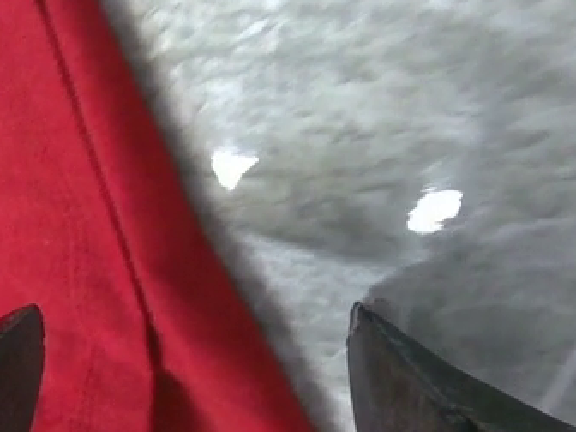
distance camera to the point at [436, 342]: 5.6 inches
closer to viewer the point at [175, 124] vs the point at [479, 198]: the point at [479, 198]
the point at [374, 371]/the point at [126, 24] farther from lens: the point at [126, 24]
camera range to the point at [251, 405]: 6.4 inches
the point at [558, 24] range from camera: 4.3 inches
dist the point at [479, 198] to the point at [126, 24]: 3.4 inches
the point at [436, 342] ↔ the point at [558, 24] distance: 2.6 inches
